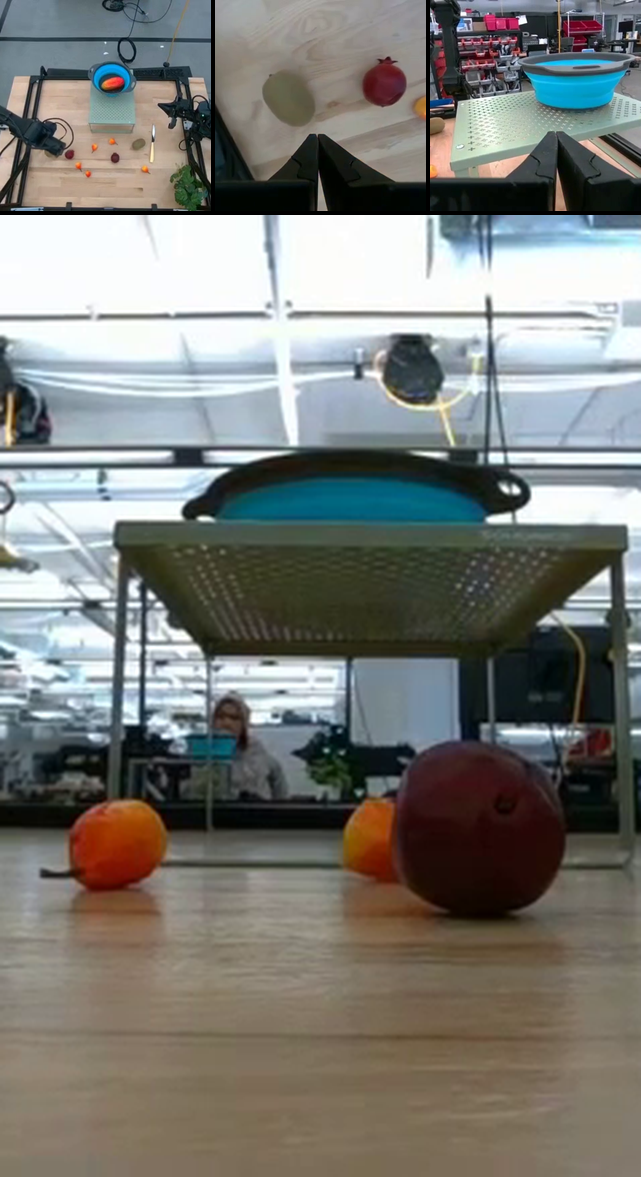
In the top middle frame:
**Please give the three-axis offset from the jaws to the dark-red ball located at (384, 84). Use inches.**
Right: 3.0 inches, up: 0.5 inches and forward: 3.7 inches.

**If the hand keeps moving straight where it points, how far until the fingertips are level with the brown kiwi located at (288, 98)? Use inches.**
3.9 inches.

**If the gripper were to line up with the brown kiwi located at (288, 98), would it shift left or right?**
Left.

